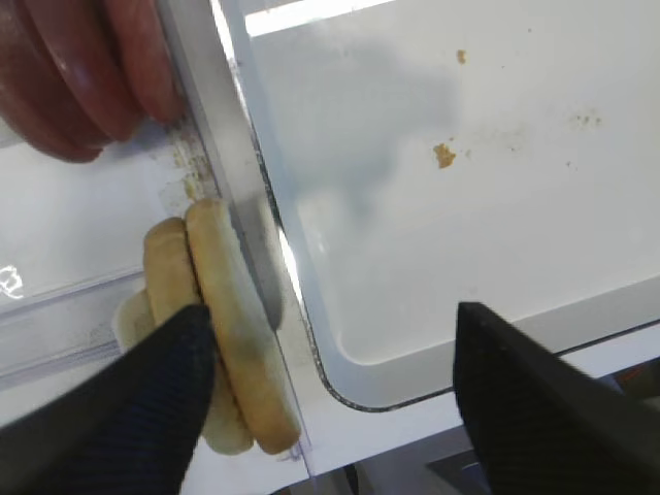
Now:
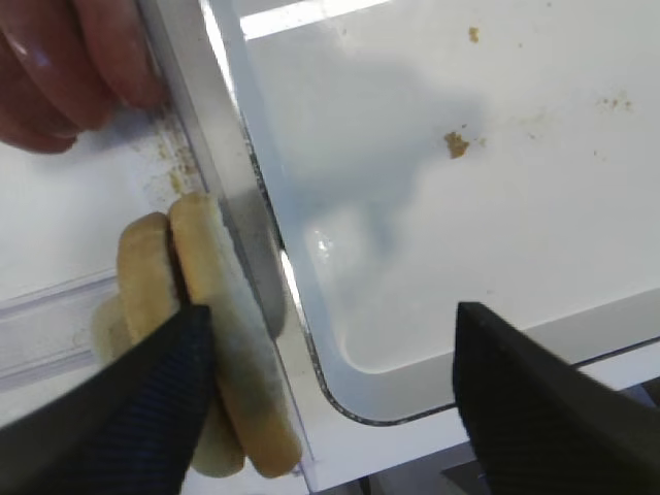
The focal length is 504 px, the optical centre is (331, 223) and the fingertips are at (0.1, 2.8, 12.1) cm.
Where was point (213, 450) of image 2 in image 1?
[226, 429]
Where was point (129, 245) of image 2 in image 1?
[154, 247]
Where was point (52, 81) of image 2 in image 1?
[91, 100]
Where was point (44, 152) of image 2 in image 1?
[76, 161]
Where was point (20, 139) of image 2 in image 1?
[57, 150]
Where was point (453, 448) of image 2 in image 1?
[440, 433]
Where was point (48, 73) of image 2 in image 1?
[88, 92]
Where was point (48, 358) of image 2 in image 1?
[68, 351]
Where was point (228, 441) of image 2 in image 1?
[238, 421]
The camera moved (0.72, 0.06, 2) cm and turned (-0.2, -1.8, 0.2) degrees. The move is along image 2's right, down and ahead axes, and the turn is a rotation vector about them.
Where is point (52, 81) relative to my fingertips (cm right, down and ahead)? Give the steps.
In image 1: (91, 100)
Lens distortion: small
With the camera's turn undone = (91, 100) rotated by (0.2, 1.8, -0.2) degrees = (110, 101)
Disparity in x = 110 - 52 = 58 px
Pixels from centre = 110 - 331 = -221 px
Depth = (focal length * move right - pixels from centre * move ahead) / disparity = (504 * 0.72 - (-221) * 2) / 58 = (362.88 - (-442)) / 58 = 804.88 / 58 = 13.9 cm
Right of the camera = (x - centre x) * depth / focal length = (52 - 331) * 13.9 / 504 = -7.7 cm
Down from the camera = (y - centre y) * depth / focal length = (81 - 223) * 13.9 / 504 = -3.9 cm
Offset = (right, down, depth) - fingertips = (-7.7, -3.9, 13.9) - (0.1, 2.8, 12.1) = (-7.8, -6.7, 1.8) cm
Between the fingers? no
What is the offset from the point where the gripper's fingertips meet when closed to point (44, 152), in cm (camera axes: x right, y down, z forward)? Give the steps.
In image 1: (76, 161)
Lens distortion: small
With the camera's turn undone = (76, 161) rotated by (0.2, 1.8, -0.2) degrees = (95, 161)
Disparity in x = 95 - 44 = 51 px
Pixels from centre = 95 - 331 = -236 px
Depth = (focal length * move right - pixels from centre * move ahead) / disparity = (504 * 0.72 - (-236) * 2) / 51 = (362.88 - (-472)) / 51 = 834.88 / 51 = 16.4 cm
Right of the camera = (x - centre x) * depth / focal length = (44 - 331) * 16.4 / 504 = -9.3 cm
Down from the camera = (y - centre y) * depth / focal length = (152 - 223) * 16.4 / 504 = -2.3 cm
Offset = (right, down, depth) - fingertips = (-9.3, -2.3, 16.4) - (0.1, 2.8, 12.1) = (-9.4, -5.1, 4.3) cm
Between the fingers? no
